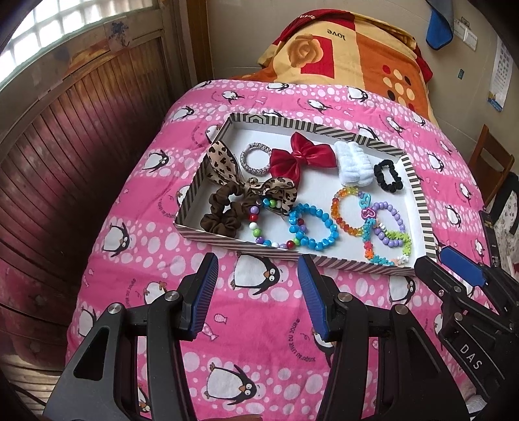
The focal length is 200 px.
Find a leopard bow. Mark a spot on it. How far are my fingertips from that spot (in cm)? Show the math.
Where the fingertips would meet: pixel (256, 264), depth ≈ 13.1 cm
Leopard bow: pixel (224, 170), depth ≈ 24.5 cm
Forward = object depth - fingertip depth = 24.5 - 13.1 = 11.4 cm
Right of the fingertips ≈ -4.1 cm
Down from the fingertips ≈ -8.7 cm
Straight-line distance = √(forward² + right² + down²) = √(11.4² + (-4.1)² + (-8.7)²) = 14.9 cm
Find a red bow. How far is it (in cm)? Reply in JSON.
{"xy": [285, 164], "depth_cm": 27.2}
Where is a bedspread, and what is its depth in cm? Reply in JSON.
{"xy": [255, 339], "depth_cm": 17.4}
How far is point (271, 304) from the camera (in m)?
0.195
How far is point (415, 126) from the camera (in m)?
0.350
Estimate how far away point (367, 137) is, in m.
0.293
